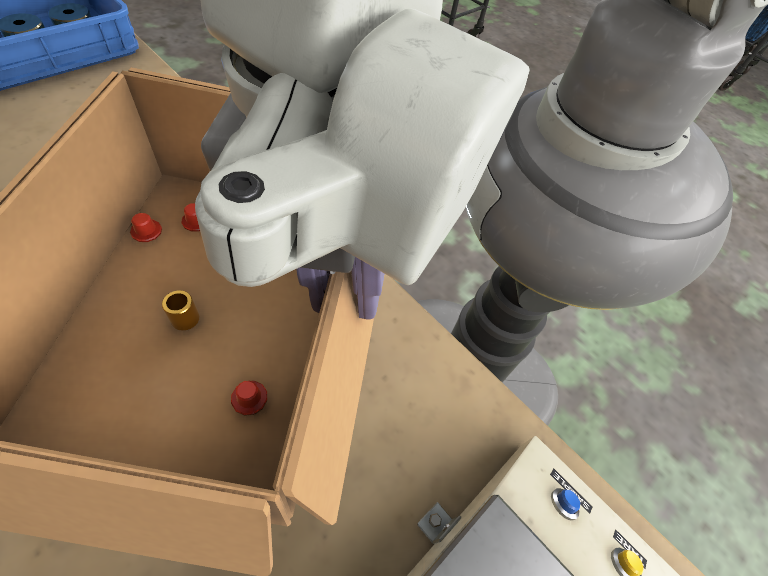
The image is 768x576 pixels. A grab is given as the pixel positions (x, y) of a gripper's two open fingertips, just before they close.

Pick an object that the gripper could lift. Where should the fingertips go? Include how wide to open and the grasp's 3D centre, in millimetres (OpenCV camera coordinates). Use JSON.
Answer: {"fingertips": [[222, 410], [276, 387]], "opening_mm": 37, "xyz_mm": [-89, 74, 292]}

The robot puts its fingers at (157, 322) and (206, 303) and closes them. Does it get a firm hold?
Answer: Yes

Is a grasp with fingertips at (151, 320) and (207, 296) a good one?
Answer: Yes

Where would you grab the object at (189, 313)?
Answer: [[154, 328], [211, 303]]

